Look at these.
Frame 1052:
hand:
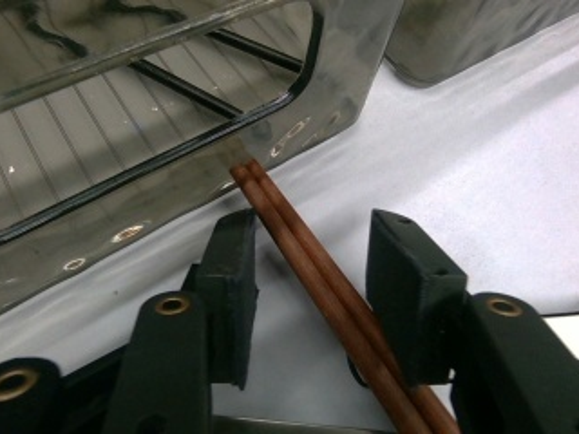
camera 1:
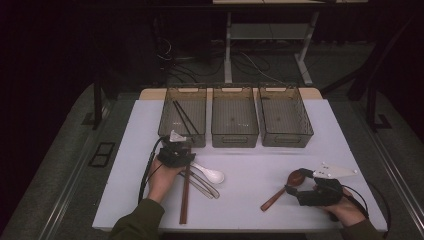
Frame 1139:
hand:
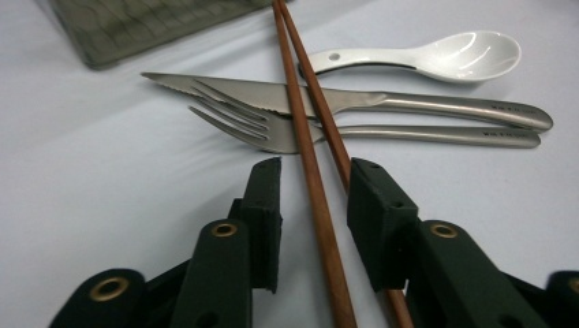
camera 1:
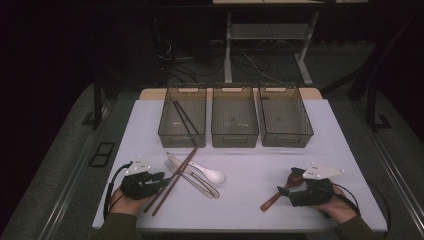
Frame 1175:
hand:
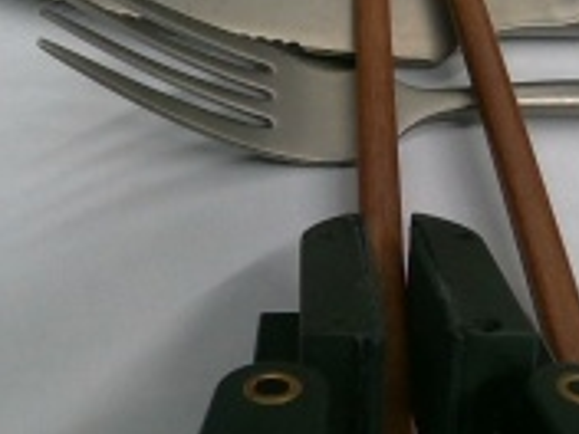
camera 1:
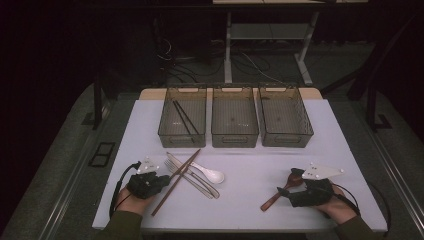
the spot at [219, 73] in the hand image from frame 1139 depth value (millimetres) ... 168
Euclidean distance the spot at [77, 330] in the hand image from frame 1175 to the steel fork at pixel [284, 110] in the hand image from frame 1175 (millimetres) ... 50
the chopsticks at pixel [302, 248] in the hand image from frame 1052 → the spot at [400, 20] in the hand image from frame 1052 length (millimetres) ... 95
